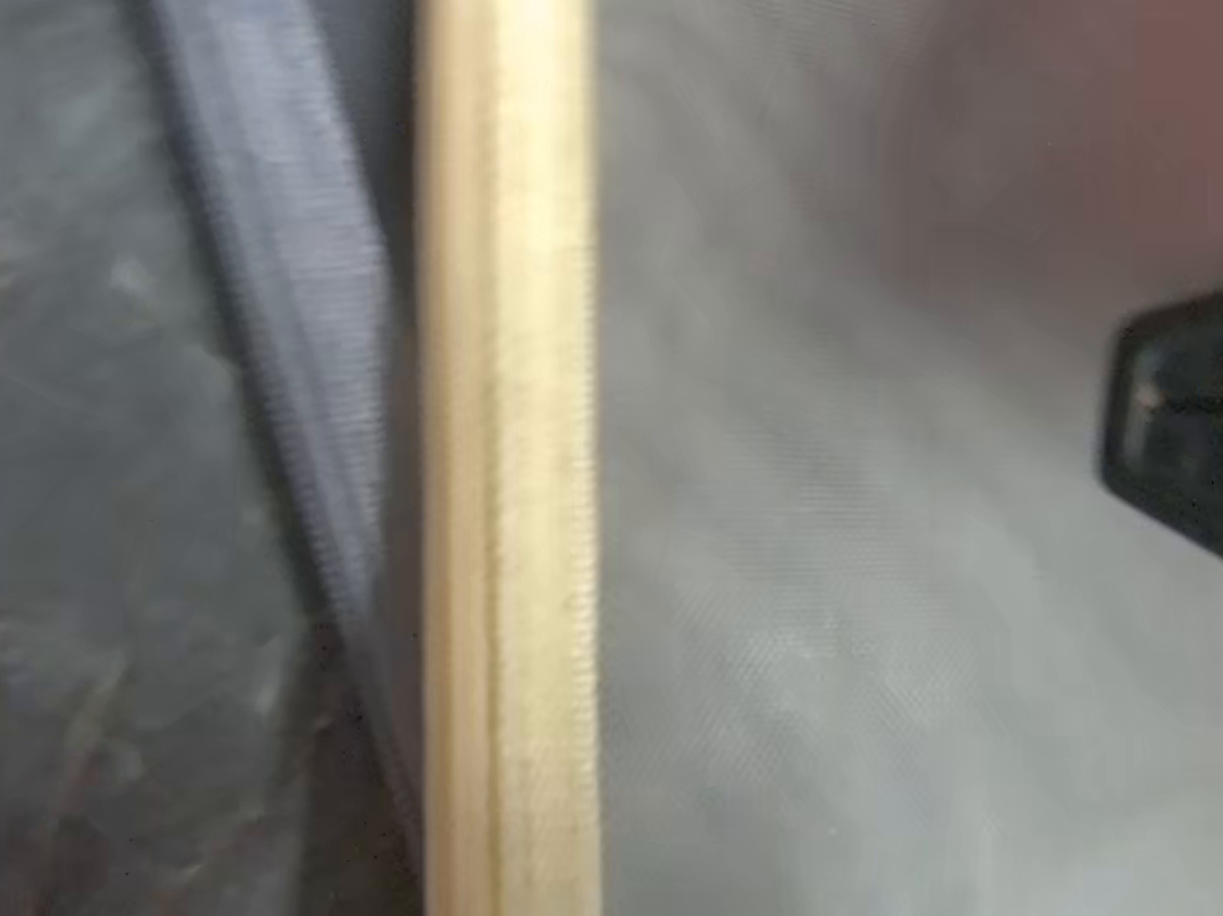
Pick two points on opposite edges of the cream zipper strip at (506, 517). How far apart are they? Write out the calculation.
Real span ~ 1.6 cm
Endpoints: (422, 517), (598, 517)
Span in the image = 598 - 422 = 176 px
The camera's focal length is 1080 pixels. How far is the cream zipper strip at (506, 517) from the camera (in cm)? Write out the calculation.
Depth = focal length * real span / span in the image = 1080 * 1.6 / 176 = 9.8 cm
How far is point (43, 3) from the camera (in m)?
0.091
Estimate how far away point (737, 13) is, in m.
0.122
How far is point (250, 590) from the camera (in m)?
0.099
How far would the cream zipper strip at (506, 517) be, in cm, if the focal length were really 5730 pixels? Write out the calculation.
Depth = focal length * real span / span in the image = 5730 * 1.6 / 176 = 52.1 cm
